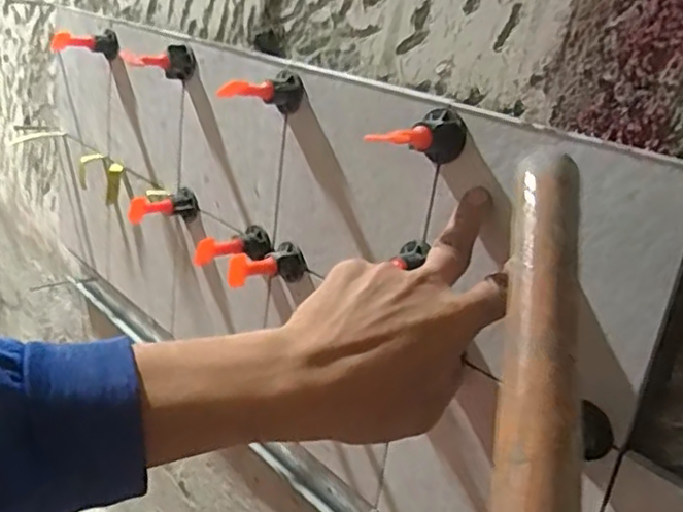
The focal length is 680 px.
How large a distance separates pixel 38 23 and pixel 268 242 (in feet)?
1.841

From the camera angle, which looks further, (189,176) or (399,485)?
(189,176)

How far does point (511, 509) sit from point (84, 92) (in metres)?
0.693

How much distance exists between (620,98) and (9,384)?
1.015 ft

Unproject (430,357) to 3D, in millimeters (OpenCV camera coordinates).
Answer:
(40, 46, 304)

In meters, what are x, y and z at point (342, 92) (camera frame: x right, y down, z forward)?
(0.001, -0.110, 0.454)

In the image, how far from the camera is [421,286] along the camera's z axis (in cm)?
31.4

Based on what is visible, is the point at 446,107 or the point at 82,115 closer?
the point at 446,107

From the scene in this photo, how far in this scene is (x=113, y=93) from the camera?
2.318 ft

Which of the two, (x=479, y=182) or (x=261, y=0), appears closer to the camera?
(x=479, y=182)

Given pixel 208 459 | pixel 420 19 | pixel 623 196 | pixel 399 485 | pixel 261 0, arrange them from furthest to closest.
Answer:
pixel 208 459 > pixel 261 0 > pixel 399 485 > pixel 420 19 > pixel 623 196

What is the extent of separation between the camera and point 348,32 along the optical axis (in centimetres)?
48.1

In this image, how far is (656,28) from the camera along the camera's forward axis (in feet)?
1.063

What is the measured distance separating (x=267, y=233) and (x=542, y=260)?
319mm

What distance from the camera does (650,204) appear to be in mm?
316

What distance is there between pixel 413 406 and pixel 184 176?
39.0cm

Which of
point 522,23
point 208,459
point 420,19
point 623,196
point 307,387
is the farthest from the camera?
point 208,459

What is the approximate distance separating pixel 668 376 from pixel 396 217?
0.182 m

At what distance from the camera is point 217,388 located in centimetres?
28.1

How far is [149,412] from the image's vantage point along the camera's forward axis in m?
0.272

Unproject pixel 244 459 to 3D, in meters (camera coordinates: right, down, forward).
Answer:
(-0.095, 0.199, 0.660)

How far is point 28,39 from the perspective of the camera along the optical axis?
36.77 inches

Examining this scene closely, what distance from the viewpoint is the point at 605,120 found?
35.2cm
